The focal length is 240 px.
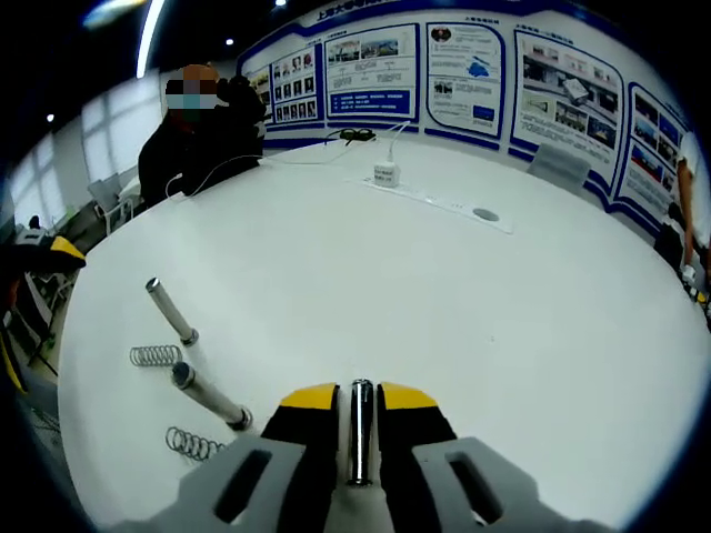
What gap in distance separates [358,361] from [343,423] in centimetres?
4.1

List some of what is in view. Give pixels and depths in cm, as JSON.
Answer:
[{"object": "metal pin", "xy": [358, 439], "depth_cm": 9.0}]

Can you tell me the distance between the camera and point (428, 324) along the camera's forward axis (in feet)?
0.514

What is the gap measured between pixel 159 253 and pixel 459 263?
15.07 inches

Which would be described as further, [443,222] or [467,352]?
[443,222]

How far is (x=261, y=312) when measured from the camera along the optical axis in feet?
0.544

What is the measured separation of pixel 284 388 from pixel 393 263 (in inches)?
5.52

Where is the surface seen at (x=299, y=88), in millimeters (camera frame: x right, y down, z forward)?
(-785, -2439, 2255)

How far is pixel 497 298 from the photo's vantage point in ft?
0.568

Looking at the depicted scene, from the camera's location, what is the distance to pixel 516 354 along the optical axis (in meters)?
0.130

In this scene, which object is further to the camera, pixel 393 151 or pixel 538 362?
pixel 393 151

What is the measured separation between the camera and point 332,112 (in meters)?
2.249

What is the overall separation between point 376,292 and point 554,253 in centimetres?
25.2

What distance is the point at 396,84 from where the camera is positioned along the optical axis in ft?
5.356

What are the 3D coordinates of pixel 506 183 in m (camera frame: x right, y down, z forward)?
(0.357, -0.222, 0.457)

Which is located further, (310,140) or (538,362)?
(310,140)

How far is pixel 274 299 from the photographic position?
0.177m

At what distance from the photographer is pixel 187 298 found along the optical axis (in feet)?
0.578
